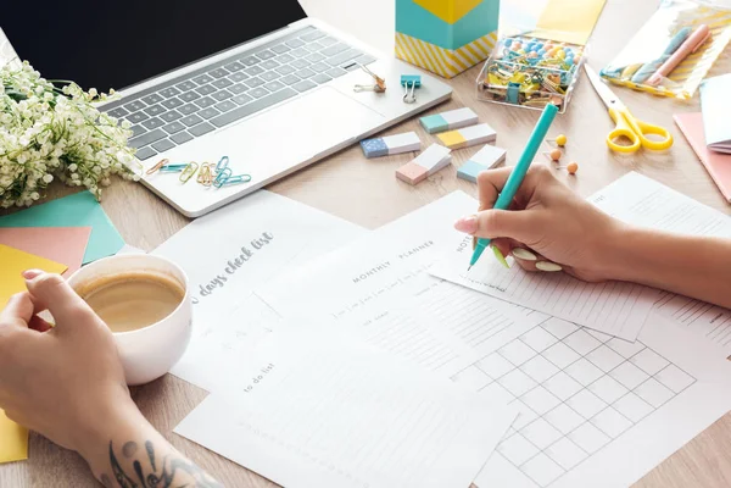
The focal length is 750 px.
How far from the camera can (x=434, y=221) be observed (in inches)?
34.4

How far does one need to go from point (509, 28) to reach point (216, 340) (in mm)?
751

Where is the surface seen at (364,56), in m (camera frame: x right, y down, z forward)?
(0.00, -0.29, 1.17)

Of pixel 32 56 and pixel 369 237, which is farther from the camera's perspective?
pixel 32 56

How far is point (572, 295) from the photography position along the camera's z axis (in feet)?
2.54

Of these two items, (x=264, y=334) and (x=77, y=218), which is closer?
(x=264, y=334)

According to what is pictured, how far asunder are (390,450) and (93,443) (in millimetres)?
244

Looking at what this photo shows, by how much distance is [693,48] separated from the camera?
3.78 ft

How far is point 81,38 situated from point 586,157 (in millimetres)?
699

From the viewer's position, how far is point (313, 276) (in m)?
0.80

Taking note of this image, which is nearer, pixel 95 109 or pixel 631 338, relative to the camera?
pixel 631 338

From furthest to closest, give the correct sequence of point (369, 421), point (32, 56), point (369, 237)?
point (32, 56), point (369, 237), point (369, 421)

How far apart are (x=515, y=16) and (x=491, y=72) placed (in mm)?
237

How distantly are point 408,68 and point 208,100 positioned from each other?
0.31 meters

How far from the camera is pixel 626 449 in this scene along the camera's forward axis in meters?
0.62

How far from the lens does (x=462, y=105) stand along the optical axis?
1.08 meters

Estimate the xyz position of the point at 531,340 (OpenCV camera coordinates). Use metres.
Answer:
(0.16, 0.09, 0.72)

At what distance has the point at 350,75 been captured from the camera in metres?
1.13

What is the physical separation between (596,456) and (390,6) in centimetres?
95

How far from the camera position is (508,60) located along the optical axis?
1100 millimetres

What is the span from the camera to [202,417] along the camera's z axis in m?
0.66

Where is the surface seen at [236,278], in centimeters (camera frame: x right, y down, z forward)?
(-14, 4, 81)

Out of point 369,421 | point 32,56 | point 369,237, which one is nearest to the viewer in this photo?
point 369,421
